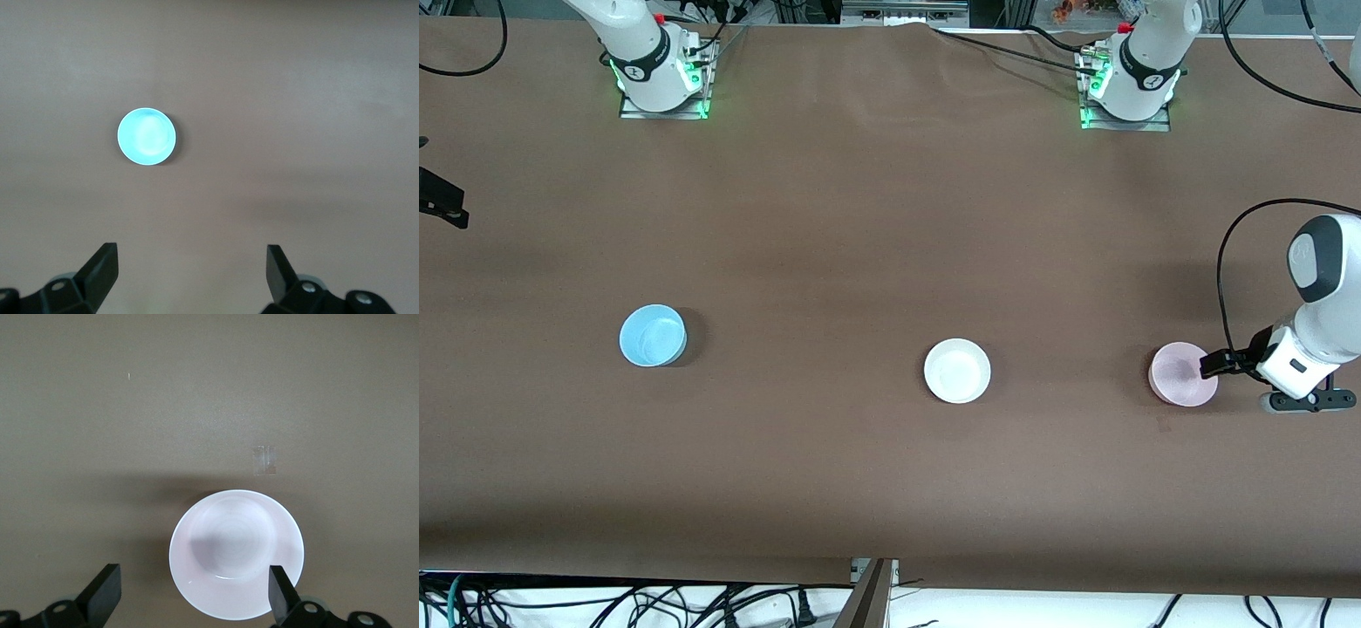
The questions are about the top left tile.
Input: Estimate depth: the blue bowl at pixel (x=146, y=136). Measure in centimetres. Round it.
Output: 56 centimeters
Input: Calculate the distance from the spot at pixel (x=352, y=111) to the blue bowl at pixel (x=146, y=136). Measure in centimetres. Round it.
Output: 47 centimeters
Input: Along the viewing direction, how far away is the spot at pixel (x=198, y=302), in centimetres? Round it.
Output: 64 centimeters
